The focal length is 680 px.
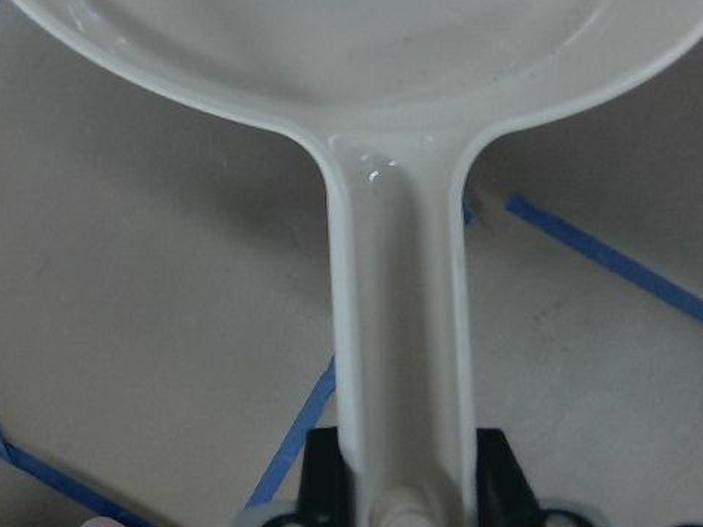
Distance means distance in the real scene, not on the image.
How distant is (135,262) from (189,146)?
0.064 m

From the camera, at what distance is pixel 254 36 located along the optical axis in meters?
0.211

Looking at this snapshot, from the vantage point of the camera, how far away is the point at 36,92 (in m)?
0.332

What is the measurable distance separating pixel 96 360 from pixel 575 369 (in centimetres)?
23.9

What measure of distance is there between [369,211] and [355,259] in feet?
0.039

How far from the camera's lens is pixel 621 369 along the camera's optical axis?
34.1cm

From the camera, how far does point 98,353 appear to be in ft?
1.138

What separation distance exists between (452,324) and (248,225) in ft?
0.664

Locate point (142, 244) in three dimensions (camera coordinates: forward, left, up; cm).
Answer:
(34.0, 10.4, 1.0)

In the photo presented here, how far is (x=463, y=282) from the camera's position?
15.4cm

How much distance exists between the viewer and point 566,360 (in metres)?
0.341

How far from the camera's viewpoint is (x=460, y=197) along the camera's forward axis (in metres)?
0.157

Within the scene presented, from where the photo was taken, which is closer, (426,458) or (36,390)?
(426,458)

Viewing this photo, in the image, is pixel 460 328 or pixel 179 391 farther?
pixel 179 391

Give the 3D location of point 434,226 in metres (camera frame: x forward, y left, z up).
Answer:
(0.156, -0.019, 0.008)

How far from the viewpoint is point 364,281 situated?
0.155 m

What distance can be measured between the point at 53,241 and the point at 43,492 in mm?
129

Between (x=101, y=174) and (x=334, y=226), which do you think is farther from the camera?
(x=101, y=174)

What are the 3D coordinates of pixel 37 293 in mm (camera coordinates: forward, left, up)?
(344, 157, -15)

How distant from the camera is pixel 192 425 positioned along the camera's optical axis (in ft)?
1.147

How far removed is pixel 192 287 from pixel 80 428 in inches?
3.68
